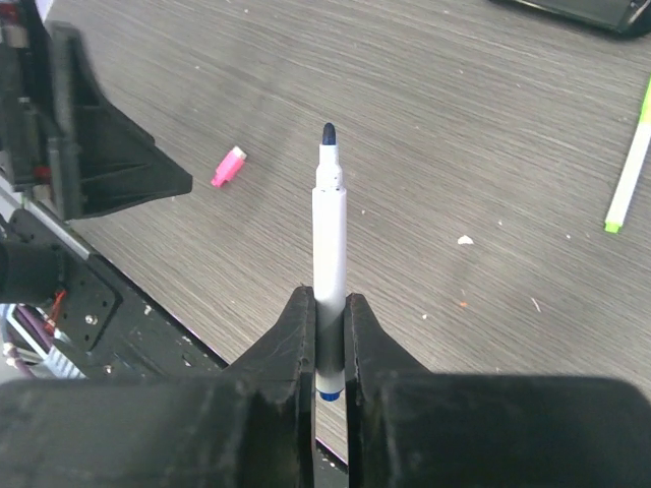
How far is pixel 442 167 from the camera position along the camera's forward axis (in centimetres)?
33.0

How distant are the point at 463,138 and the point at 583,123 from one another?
8.0cm

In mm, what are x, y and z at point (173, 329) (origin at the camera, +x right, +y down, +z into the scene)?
(-141, 80, 413)

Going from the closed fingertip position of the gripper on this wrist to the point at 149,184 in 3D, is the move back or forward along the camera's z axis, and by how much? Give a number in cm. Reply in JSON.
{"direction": "forward", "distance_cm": 13.7}

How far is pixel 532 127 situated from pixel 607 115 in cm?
4.7

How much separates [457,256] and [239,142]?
224 mm

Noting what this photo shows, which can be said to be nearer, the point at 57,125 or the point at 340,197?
the point at 340,197

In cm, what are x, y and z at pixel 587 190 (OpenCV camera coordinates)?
(17.6, -3.6, 28.8)

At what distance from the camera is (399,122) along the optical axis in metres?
0.35

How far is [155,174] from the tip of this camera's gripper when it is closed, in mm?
188

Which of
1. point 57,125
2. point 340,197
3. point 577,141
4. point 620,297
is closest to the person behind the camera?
point 340,197

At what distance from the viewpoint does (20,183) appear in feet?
0.80

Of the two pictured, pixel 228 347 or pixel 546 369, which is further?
pixel 228 347

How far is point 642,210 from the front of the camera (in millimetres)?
273

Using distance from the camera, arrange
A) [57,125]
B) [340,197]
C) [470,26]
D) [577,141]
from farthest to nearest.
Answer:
1. [470,26]
2. [577,141]
3. [57,125]
4. [340,197]

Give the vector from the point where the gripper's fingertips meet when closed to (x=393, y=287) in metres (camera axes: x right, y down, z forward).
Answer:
(0.049, 0.013, 0.185)

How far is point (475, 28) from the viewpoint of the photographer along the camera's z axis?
334 millimetres

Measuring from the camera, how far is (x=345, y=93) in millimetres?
373

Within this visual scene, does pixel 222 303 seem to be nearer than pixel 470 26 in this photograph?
No

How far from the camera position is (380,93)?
1.178 feet

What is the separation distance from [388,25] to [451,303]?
0.23 m

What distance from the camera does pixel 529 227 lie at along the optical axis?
0.30 meters

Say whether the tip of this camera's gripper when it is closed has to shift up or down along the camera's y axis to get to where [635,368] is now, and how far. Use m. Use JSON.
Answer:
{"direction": "down", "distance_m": 0.058}

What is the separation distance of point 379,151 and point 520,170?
10.7 cm

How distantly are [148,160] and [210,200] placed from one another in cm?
13.9

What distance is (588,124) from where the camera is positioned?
29.3 cm

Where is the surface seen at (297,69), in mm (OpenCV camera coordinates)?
(-25, -156, 396)
